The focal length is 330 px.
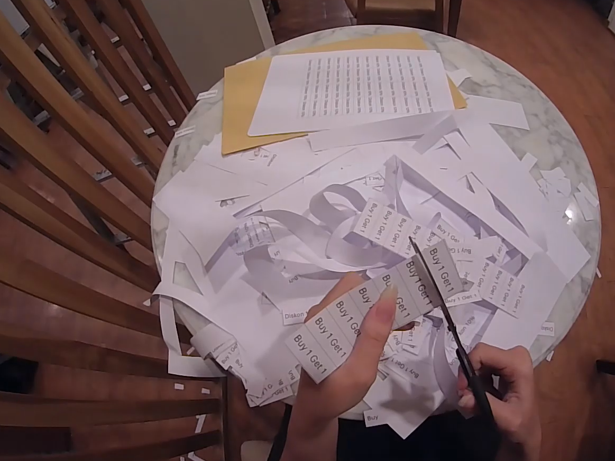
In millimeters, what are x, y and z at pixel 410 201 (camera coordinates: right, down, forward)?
(121, -37, 375)

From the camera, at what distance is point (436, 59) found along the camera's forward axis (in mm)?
487

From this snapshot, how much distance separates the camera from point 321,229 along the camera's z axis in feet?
1.232

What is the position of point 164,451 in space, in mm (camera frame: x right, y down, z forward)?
(-352, 509, 591)

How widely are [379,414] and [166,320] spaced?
28.4 cm

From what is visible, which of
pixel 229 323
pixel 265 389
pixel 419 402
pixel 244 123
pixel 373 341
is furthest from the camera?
pixel 244 123

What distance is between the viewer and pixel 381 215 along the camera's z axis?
0.329 m

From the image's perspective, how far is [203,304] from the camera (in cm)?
36.7

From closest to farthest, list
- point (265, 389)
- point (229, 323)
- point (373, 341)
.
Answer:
point (373, 341)
point (265, 389)
point (229, 323)

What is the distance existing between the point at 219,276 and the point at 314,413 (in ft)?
0.704

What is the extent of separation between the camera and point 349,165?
0.416 metres

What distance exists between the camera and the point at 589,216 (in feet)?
1.065

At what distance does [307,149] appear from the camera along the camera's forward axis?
441 mm

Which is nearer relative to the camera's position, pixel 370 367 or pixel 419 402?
pixel 370 367

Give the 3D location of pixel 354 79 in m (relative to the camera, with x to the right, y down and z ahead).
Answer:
(0.072, -0.250, 0.493)

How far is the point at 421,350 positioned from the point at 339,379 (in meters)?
0.150

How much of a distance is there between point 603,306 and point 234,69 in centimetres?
135.3

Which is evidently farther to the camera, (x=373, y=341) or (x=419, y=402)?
(x=419, y=402)

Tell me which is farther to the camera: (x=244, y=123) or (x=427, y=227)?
(x=244, y=123)

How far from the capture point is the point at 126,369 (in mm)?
524

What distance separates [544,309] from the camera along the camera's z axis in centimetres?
29.4

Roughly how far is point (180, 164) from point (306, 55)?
295 millimetres

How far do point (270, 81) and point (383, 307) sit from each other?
46.7 centimetres
